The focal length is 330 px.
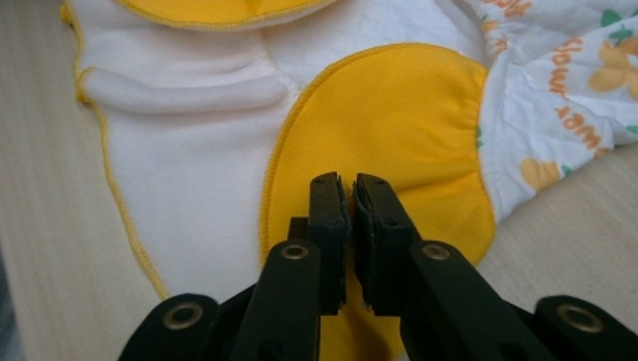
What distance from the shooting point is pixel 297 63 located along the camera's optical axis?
128 mm

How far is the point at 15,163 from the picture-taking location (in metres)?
0.130

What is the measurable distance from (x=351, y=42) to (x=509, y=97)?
63 mm

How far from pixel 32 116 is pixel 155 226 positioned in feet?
0.308

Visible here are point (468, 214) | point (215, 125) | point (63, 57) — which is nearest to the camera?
point (468, 214)

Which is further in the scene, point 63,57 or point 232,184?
point 63,57

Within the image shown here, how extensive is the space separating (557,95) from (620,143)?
0.037 m

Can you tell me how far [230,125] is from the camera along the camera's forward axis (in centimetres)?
11.2

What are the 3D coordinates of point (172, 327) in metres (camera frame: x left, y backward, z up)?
(0.024, -0.054, -0.024)

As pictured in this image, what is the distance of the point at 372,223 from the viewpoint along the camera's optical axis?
0.248 feet

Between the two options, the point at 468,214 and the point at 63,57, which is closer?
the point at 468,214

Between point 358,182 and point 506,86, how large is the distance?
0.068 m

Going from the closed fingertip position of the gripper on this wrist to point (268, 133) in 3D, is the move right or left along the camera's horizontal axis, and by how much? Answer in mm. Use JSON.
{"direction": "left", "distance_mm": 26}

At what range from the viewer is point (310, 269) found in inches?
2.47

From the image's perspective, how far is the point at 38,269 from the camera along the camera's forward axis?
0.114 meters

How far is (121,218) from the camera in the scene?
10.7 cm

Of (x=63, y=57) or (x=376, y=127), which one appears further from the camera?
(x=63, y=57)

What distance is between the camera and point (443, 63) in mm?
108

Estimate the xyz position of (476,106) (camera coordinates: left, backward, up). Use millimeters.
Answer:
(-51, -106, 24)

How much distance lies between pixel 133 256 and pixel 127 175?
2.7 cm

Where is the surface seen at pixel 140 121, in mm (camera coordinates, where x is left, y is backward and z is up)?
(62, -114, 21)

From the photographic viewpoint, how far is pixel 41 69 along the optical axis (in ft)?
0.488

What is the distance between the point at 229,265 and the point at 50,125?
109mm

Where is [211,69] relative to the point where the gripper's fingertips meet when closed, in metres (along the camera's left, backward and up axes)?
(0.050, -0.012, 0.049)

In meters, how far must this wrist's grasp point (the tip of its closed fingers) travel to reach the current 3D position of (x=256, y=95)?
0.047

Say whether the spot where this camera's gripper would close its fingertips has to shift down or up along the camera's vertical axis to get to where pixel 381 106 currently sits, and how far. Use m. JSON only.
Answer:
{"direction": "up", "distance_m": 0.030}

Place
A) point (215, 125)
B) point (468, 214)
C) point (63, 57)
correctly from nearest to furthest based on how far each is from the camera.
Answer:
point (468, 214), point (215, 125), point (63, 57)
